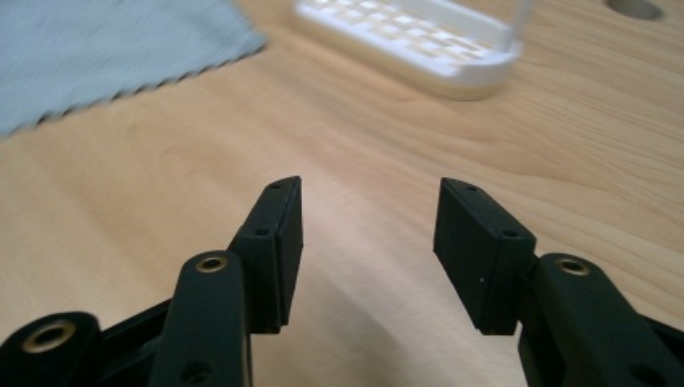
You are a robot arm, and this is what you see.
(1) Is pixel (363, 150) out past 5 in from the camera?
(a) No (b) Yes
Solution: b
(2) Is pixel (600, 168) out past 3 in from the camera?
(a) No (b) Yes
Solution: b
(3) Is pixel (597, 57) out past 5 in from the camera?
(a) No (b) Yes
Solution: b
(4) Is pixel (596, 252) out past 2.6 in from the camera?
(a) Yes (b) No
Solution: a
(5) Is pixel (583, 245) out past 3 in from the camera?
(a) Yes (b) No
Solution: a
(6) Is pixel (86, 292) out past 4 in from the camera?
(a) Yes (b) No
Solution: a
